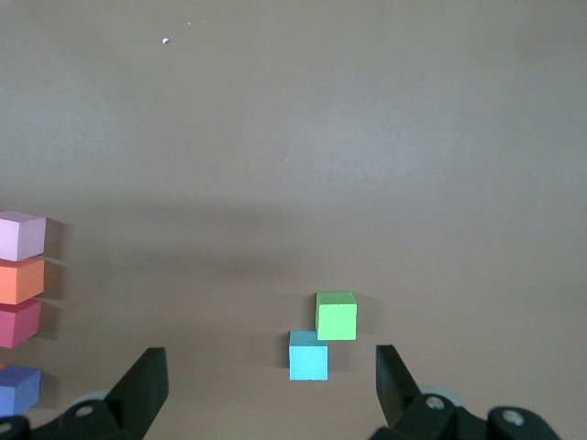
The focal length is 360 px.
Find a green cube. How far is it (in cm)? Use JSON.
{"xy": [337, 315], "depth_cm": 55.4}
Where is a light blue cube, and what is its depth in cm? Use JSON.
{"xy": [308, 357], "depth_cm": 56.6}
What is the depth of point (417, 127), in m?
0.57
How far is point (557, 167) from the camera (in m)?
0.57
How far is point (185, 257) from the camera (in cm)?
60.2
